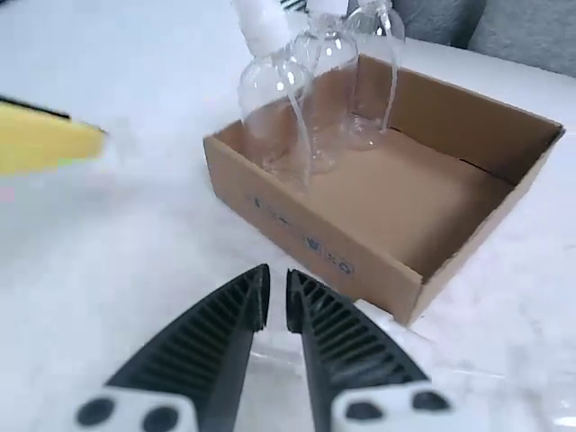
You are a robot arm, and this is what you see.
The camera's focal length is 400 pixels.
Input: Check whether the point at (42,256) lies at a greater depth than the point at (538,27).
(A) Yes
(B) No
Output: B
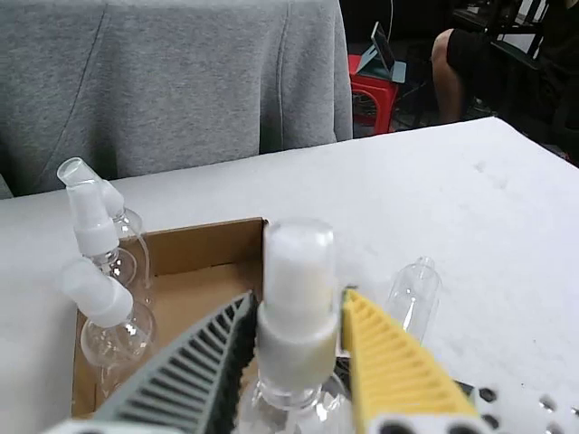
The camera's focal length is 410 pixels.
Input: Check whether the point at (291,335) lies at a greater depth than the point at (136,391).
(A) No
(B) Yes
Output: B
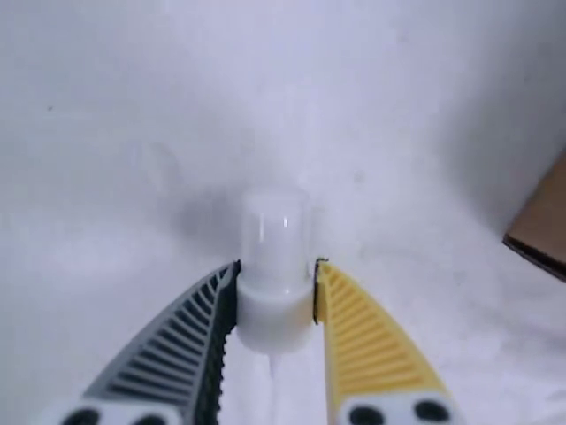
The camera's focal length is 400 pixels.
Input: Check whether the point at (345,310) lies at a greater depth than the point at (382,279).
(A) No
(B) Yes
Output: A
